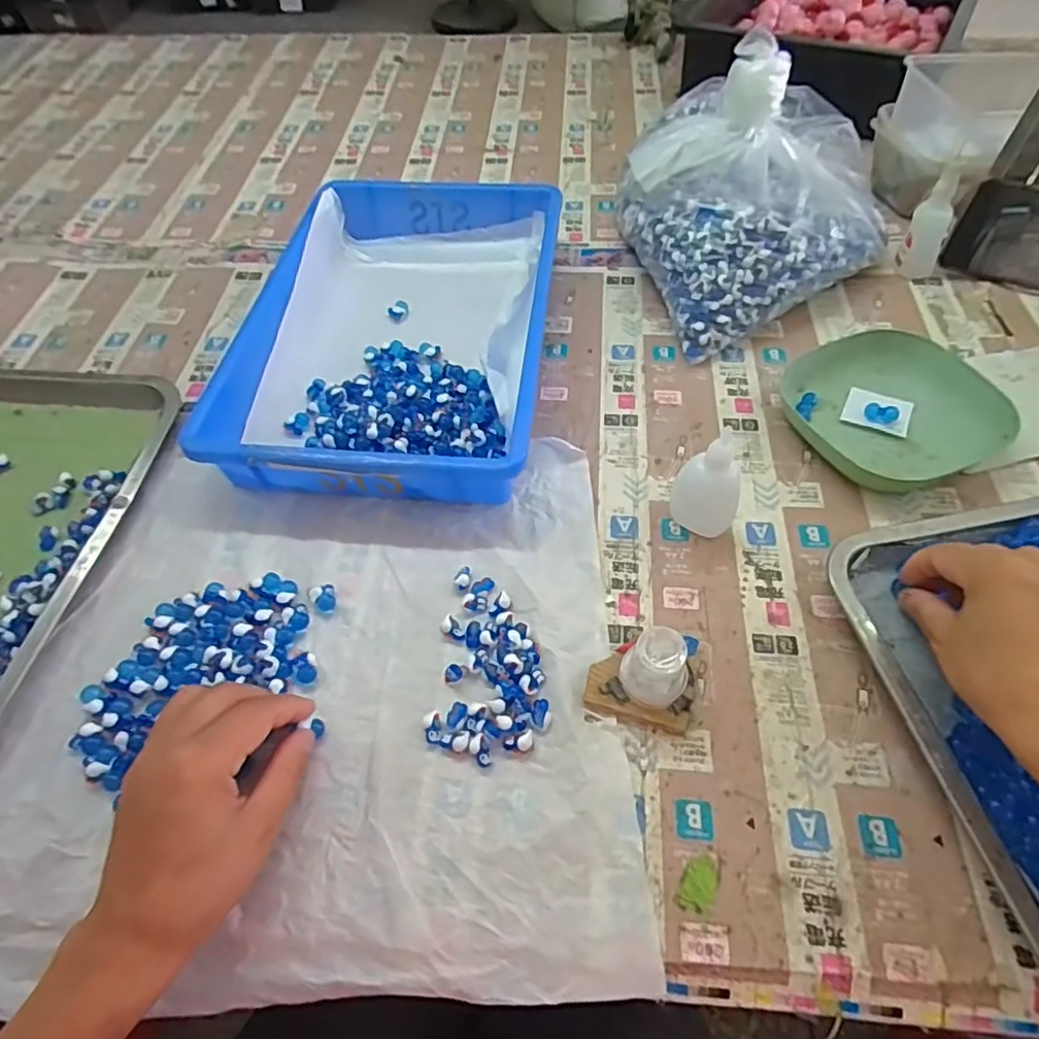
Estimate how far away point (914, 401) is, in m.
0.47
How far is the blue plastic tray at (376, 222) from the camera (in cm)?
54.3
